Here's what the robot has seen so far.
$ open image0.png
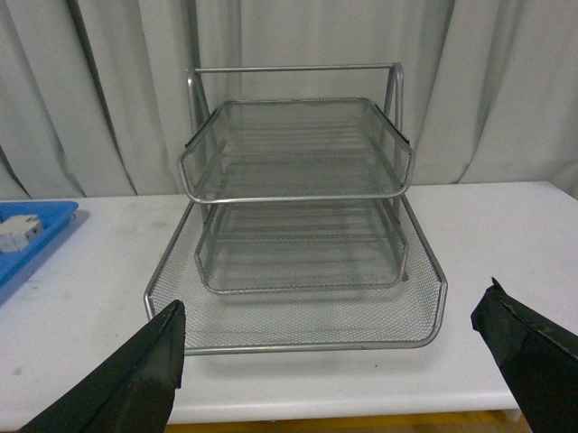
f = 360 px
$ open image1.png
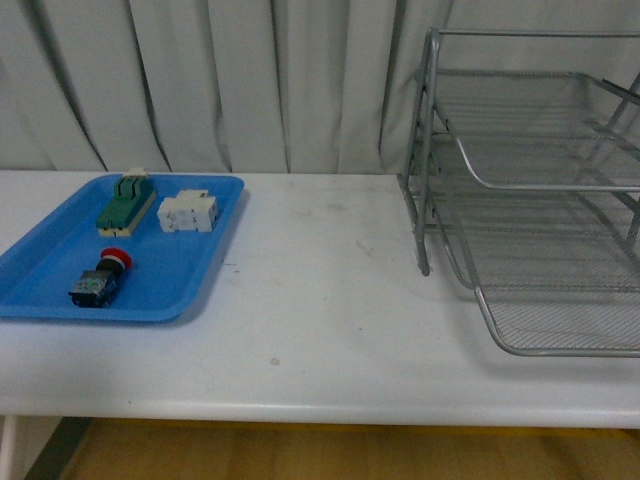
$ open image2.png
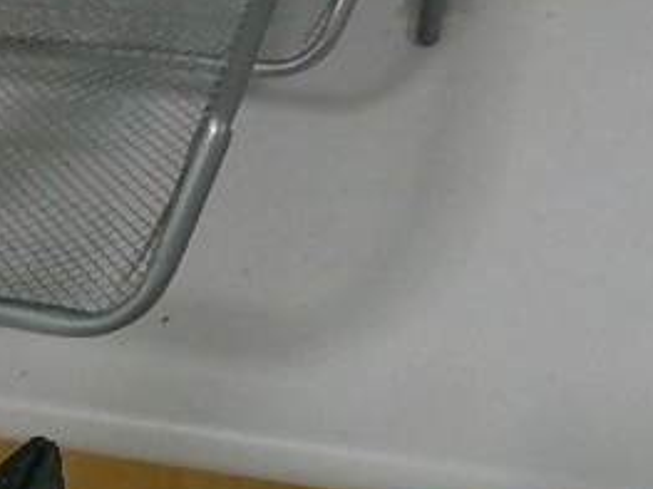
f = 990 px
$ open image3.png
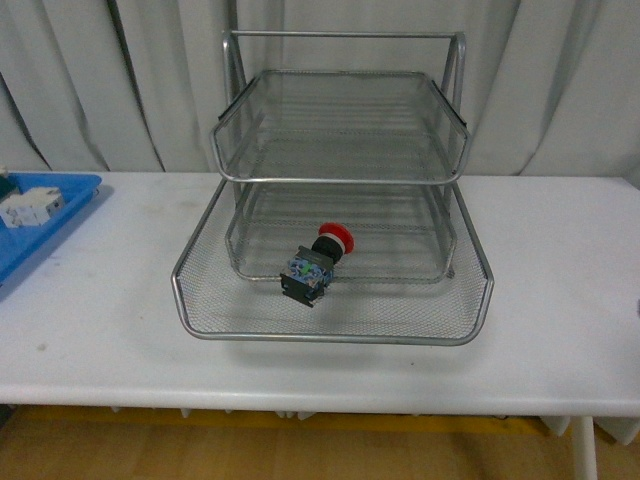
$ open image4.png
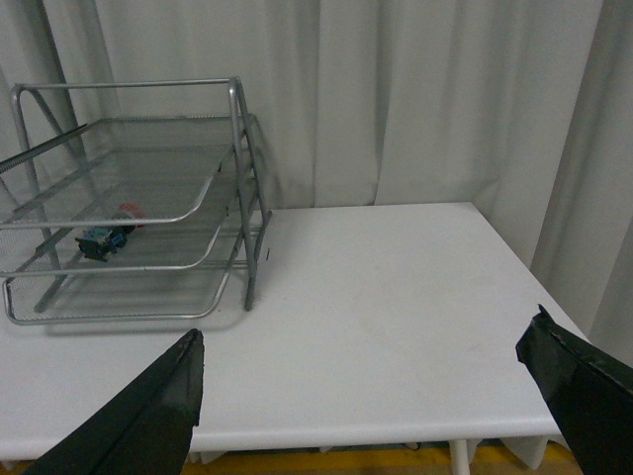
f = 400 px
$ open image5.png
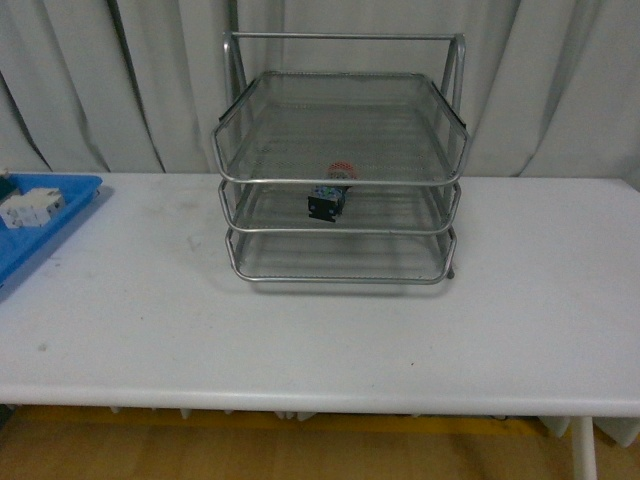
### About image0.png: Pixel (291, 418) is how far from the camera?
Relative to the camera, pixel (291, 418) sits at a depth of 35.7 cm.

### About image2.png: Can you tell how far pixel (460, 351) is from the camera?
Seen from the camera, pixel (460, 351) lies at a depth of 31.9 cm.

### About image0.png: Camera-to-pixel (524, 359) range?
Pixel (524, 359) lies at roughly 8.3 cm from the camera.

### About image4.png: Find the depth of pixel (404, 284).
Pixel (404, 284) sits 55.6 cm from the camera.

